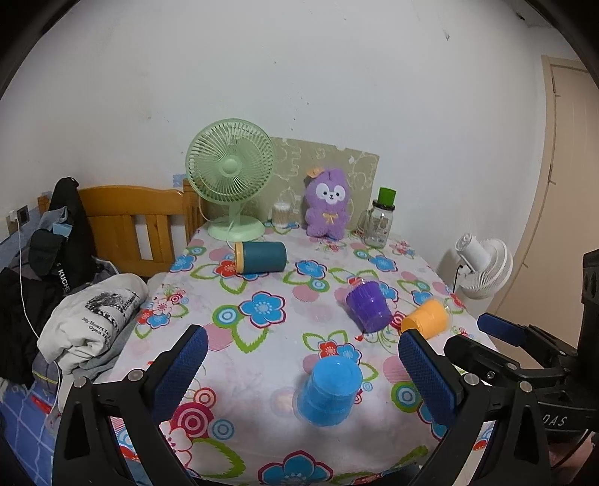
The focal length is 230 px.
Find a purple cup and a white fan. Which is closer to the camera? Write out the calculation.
Purple cup: pixel (367, 303), depth: about 37.3 cm
White fan: pixel (489, 260), depth: about 70.9 cm
Depths: 37.3 < 70.9
Closer: purple cup
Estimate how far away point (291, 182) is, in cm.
72.5
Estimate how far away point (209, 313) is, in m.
0.371
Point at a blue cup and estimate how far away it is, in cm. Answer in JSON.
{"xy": [325, 399], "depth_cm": 19.9}
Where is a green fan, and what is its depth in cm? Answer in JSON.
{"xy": [231, 154], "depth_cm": 46.9}
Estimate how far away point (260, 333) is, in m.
0.352
